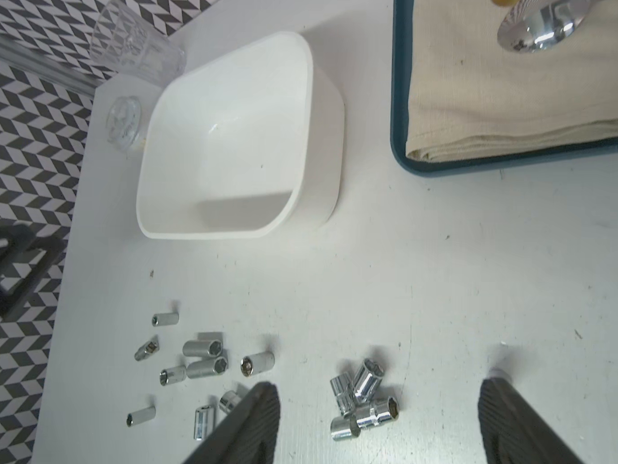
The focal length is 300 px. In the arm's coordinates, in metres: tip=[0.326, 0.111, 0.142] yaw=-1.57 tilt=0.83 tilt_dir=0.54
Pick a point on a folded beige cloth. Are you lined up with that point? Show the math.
Folded beige cloth: at (512, 78)
Going straight down, the gripper lands at: (452, 335)
Gap right in the picture ~ 0.053 m
Gap up in the picture ~ 0.153 m
Picture right, in the arm's axes = (cos(yaw), sin(yaw)) = (cos(-1.57), sin(-1.57)) = (0.001, -1.000)
Picture up, in the arm's axes = (-sin(yaw), cos(yaw)) = (1.000, 0.001)
Move = gap right * picture right + gap up * picture up = 0.053 * (0.001, -1.000) + 0.153 * (1.000, 0.001) = (0.153, -0.053) m
Goal = tip + move = (0.326, 0.111) + (0.153, -0.053) = (0.479, 0.058) m
Distance to move = sqrt(0.153**2 + (-0.053)**2) = 0.162 m
Lined up (within 0.02 m)? 0.162 >= 0.02, so no
